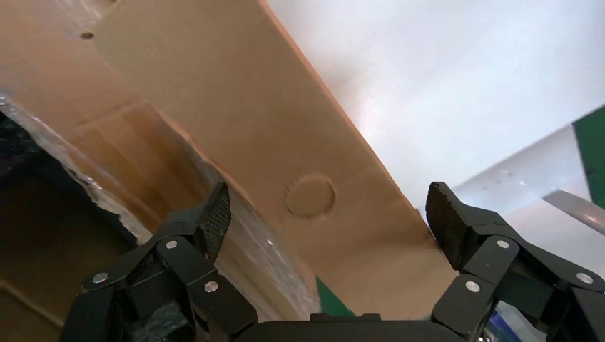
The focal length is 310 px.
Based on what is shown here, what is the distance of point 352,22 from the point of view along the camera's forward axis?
0.313m

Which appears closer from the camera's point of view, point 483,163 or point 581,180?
point 483,163

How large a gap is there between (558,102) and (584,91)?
3.1 centimetres

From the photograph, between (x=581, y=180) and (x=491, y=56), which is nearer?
(x=491, y=56)

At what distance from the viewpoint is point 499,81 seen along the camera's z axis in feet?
1.151

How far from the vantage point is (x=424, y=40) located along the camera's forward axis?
12.81 inches

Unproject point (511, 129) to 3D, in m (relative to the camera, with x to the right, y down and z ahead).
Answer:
(0.254, -0.056, 0.376)

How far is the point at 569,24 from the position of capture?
13.11 inches

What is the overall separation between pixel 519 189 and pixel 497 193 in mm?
85

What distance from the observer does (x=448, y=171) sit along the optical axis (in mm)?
393

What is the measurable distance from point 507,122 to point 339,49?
0.738 feet

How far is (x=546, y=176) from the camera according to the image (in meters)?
1.125

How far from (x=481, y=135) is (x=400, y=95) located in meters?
0.119

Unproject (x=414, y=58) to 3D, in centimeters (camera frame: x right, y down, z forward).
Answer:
(11.9, -12.6, 33.2)

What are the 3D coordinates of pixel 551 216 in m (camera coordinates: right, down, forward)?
(0.873, 0.149, 1.083)

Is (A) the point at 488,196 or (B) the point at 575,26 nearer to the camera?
(B) the point at 575,26

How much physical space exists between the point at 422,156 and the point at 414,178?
0.030 m

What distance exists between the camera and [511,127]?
37.5 centimetres

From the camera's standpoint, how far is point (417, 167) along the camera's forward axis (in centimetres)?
38.8

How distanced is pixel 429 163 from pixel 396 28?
6.50 inches

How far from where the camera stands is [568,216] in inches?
41.86
